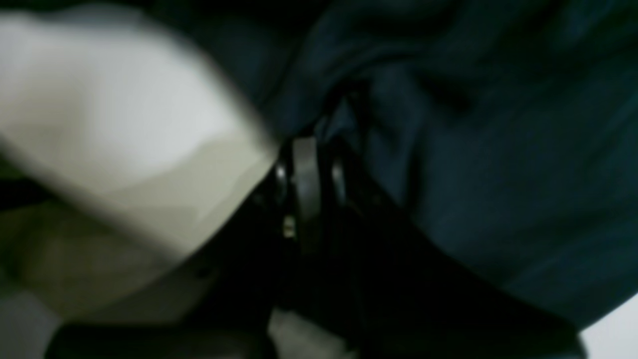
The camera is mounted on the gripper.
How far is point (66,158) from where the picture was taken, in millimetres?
137 millimetres.
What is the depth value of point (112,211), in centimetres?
Maybe 14.0 centimetres.
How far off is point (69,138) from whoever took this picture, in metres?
I'd say 0.134 metres.
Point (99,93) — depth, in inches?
Close to 5.1 inches.
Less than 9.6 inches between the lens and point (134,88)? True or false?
True
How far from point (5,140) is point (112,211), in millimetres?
About 67 millimetres apart.
